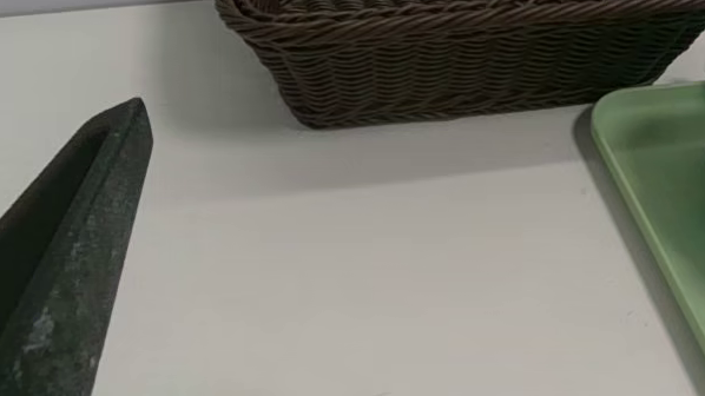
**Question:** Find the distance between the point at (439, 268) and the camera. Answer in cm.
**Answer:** 38.7cm

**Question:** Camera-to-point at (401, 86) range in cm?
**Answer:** 42.4cm

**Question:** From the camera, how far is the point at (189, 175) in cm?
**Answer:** 43.9cm

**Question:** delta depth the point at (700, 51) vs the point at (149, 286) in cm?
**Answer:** 11.4cm

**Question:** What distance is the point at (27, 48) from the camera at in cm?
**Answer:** 53.1cm

